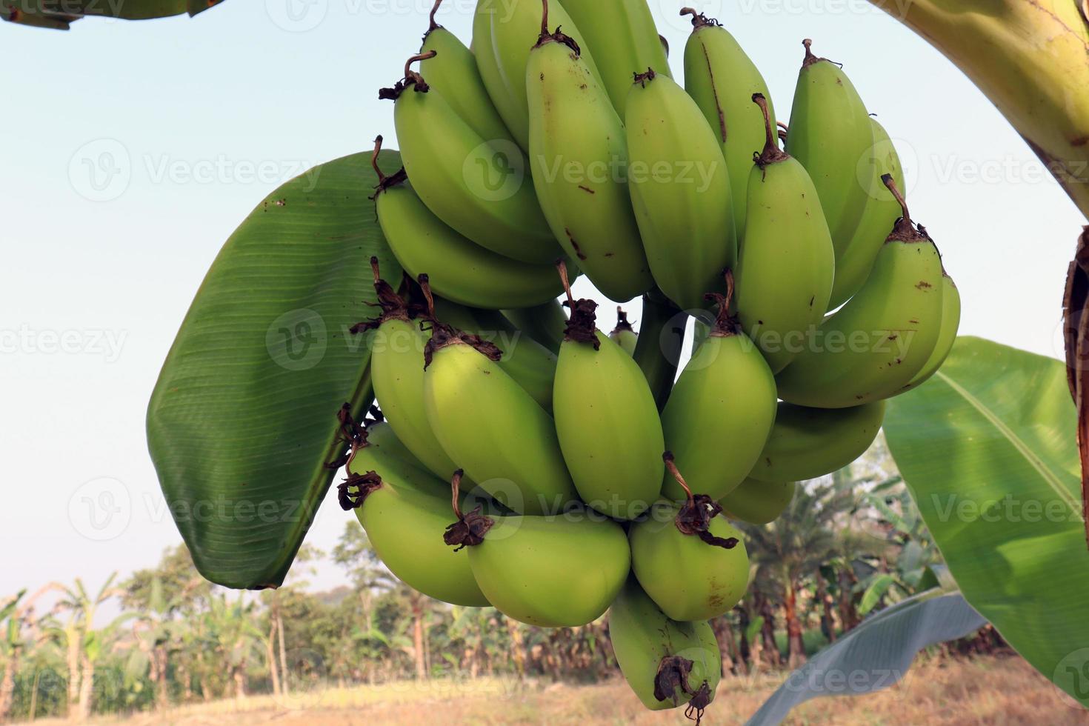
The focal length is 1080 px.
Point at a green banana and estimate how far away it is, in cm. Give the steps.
Position in the image: (583, 168)
Endpoints: (544, 0), (620, 301)
Span in pixels = sqrt((620 - 544)**2 + (301 - 0)**2) = 310 px
True span ~ 12.7 cm
Distance = focal length * true span / span in pixels = 1080 * 12.7 / 310 = 44.2 cm
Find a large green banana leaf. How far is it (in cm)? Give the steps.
Position in the image: (268, 373)
Endpoints: (209, 579), (333, 161)
Span in pixels = sqrt((333 - 209)**2 + (579 - 161)**2) = 436 px
True span ~ 21.2 cm
Distance = focal length * true span / span in pixels = 1080 * 21.2 / 436 = 52.5 cm
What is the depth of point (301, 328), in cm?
53.4
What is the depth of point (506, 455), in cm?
43.6
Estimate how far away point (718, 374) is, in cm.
42.7
